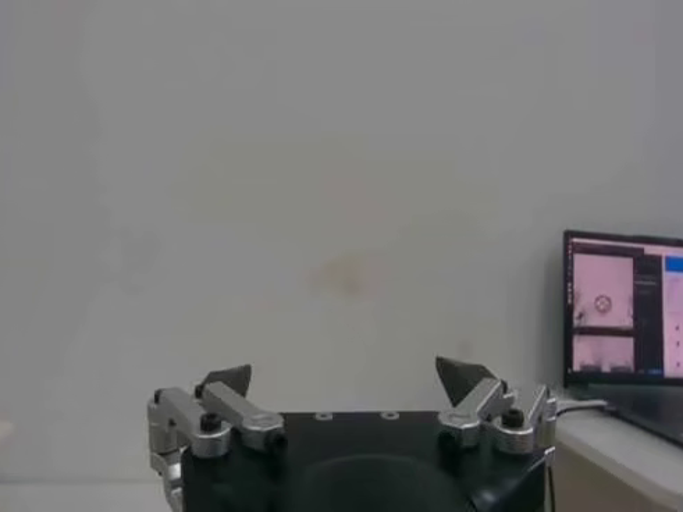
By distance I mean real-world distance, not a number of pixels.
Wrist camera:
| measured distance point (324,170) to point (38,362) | 0.492 m |
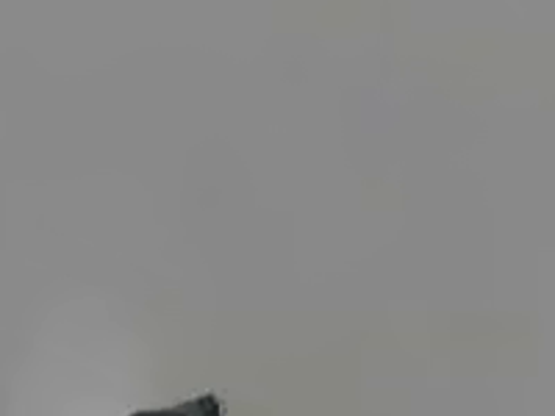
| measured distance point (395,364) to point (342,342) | 0.044 m |
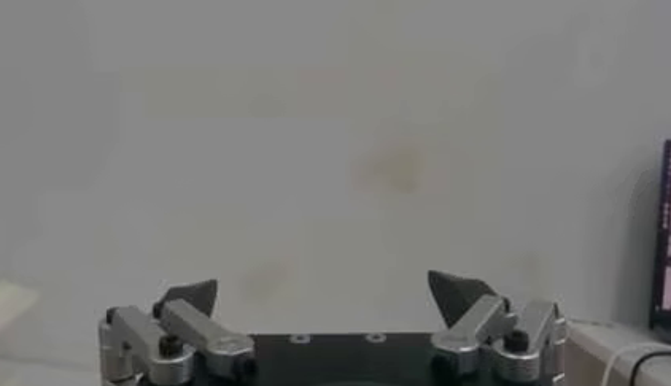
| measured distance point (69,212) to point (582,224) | 0.678 m |
